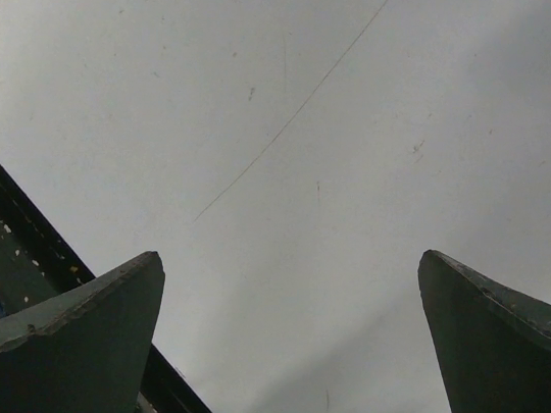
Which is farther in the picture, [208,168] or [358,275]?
[208,168]

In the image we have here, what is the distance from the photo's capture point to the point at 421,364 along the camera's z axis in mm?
263

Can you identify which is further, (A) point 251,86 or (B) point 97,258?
(B) point 97,258

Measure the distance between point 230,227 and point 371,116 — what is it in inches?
4.54

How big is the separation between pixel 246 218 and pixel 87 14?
0.586 ft

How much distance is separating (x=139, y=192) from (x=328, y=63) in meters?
0.156

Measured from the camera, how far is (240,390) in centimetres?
30.8

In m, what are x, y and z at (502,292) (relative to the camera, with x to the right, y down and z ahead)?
(0.054, 0.020, 0.101)

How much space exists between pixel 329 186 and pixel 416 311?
0.301 feet

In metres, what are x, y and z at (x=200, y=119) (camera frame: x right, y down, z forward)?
(-0.048, -0.056, 0.288)

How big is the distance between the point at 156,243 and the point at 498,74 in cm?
23.9

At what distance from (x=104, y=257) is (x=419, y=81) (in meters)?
0.250

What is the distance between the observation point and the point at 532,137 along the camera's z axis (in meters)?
0.225

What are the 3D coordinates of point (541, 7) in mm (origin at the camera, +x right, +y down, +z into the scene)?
(135, -101, 216)

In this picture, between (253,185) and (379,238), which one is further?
(253,185)

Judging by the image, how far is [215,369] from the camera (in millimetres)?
312

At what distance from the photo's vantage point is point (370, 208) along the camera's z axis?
0.259 meters

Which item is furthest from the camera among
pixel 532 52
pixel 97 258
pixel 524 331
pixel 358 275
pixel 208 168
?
pixel 97 258

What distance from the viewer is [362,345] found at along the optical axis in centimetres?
27.3

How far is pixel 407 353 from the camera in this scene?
10.42 inches

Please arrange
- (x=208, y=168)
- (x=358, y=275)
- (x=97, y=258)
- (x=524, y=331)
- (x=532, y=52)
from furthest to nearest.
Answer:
1. (x=97, y=258)
2. (x=208, y=168)
3. (x=358, y=275)
4. (x=532, y=52)
5. (x=524, y=331)

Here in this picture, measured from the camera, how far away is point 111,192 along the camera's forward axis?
31.9 cm

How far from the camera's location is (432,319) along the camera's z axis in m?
0.135
